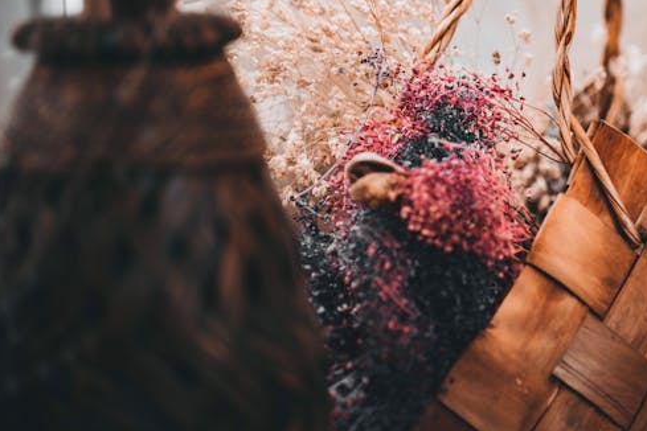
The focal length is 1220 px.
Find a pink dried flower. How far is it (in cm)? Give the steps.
Location: (465, 208)
Edge pixels: (408, 176), (523, 241)
Size in pixels = sqrt((523 - 408)**2 + (241 - 176)**2) = 132 px
True size ~ 7.4 cm
Depth = focal length * true size / size in pixels = 1220 * 7.4 / 132 = 68.4 cm
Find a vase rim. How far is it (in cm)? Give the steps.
Location: (125, 37)
Edge pixels: (13, 40), (238, 35)
Size in pixels = sqrt((238 - 13)**2 + (40 - 35)**2) = 225 px
True size ~ 9.8 cm
Depth = focal length * true size / size in pixels = 1220 * 9.8 / 225 = 53.1 cm
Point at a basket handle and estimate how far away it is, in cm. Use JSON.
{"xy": [568, 29], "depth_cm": 76.2}
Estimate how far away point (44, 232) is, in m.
0.525
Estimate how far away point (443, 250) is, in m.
0.687
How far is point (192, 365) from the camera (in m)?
0.526
